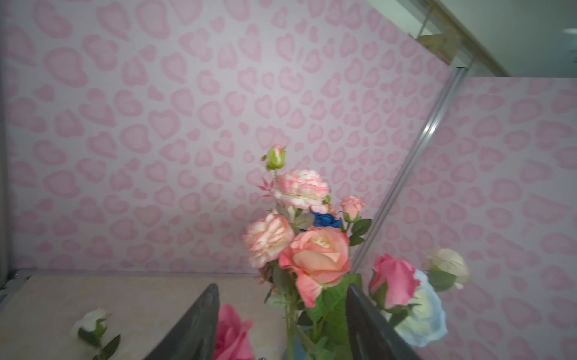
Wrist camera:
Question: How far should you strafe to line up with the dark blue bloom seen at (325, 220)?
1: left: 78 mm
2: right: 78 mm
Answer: 2

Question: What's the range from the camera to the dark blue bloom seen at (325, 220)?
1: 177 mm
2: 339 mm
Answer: 2

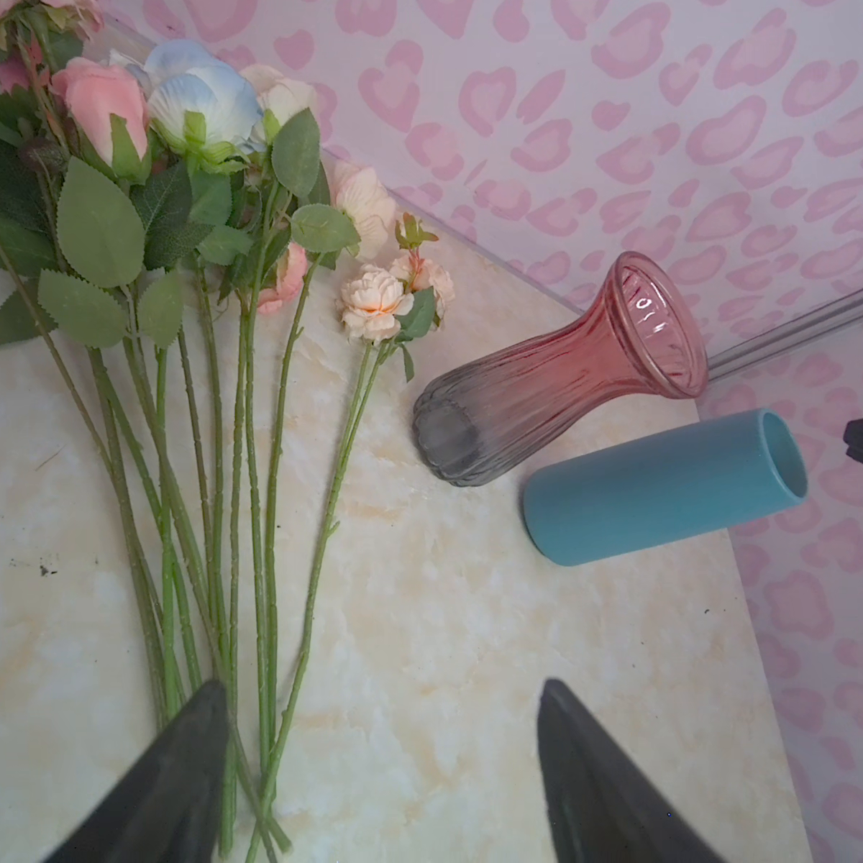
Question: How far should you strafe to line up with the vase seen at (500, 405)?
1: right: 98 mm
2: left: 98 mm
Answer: 1

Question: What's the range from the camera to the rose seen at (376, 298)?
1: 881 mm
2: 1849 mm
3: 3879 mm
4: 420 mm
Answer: 4

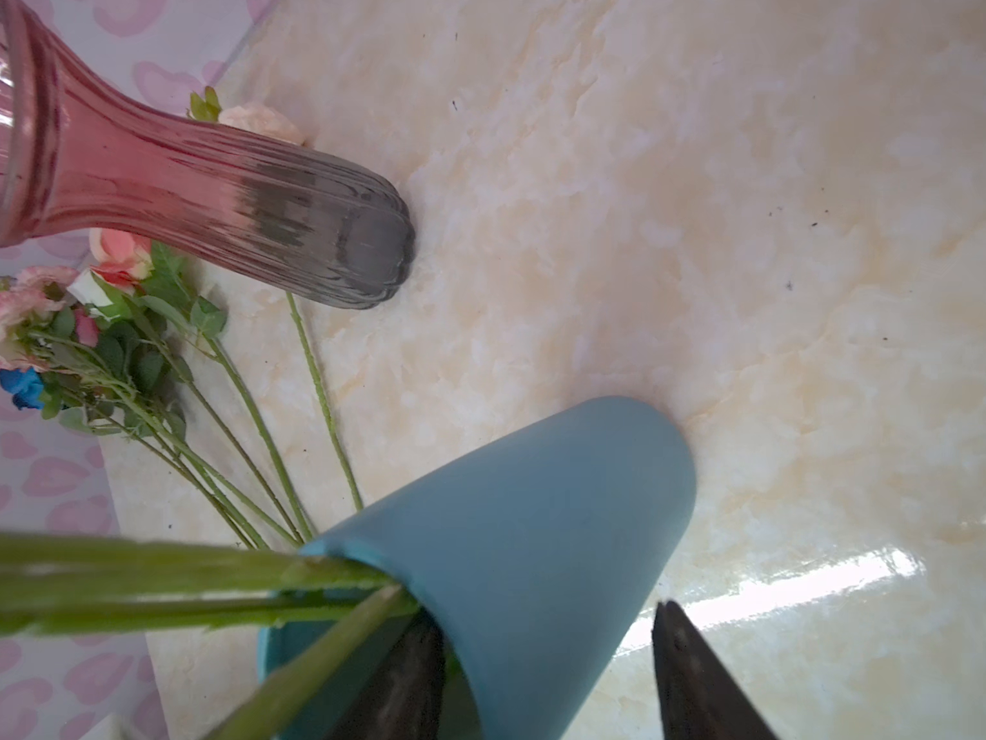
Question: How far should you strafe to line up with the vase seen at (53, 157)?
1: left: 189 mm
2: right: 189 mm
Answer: 1

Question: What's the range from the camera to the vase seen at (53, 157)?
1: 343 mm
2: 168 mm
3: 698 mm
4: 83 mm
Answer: 2

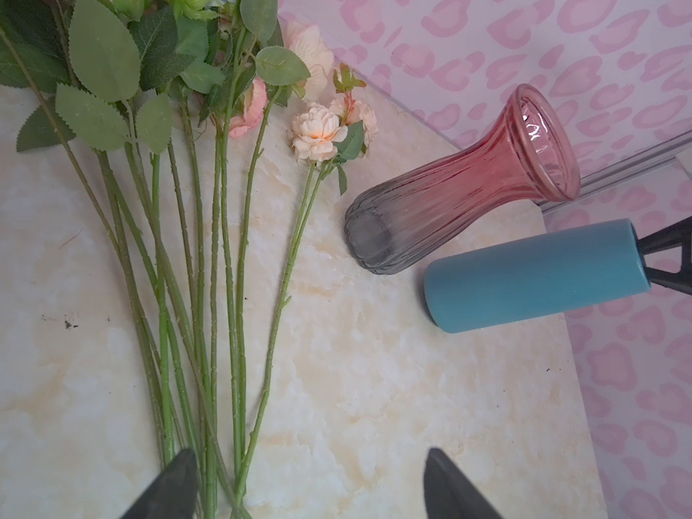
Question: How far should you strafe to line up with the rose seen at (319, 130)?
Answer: Right: 17 mm.

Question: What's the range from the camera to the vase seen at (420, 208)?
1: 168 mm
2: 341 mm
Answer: 2

